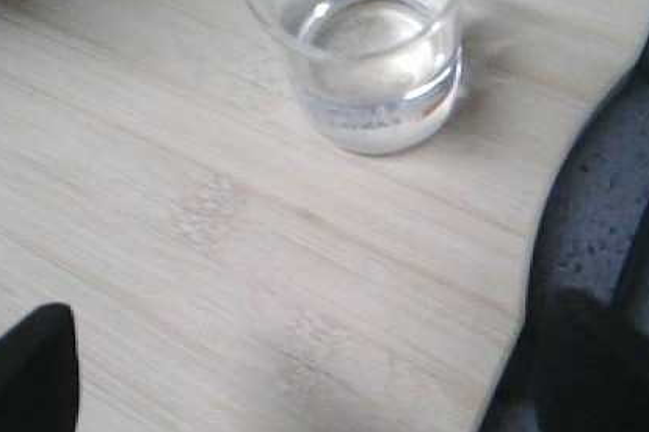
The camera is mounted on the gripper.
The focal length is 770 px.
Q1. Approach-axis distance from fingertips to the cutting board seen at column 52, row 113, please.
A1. 0.114 m more.

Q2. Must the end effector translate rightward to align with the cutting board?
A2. no

